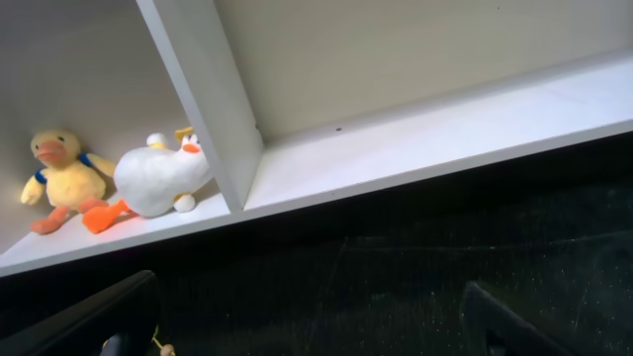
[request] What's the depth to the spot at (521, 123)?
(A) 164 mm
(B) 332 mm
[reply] (B) 332 mm
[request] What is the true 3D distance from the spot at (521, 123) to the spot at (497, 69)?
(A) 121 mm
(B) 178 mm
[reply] (B) 178 mm
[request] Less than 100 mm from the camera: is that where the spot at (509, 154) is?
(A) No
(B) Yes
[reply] (A) No
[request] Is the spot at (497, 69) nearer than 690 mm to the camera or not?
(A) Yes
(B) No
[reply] (A) Yes
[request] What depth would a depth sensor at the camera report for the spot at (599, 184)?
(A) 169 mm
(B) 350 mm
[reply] (B) 350 mm
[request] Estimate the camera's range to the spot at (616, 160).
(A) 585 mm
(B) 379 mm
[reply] (B) 379 mm
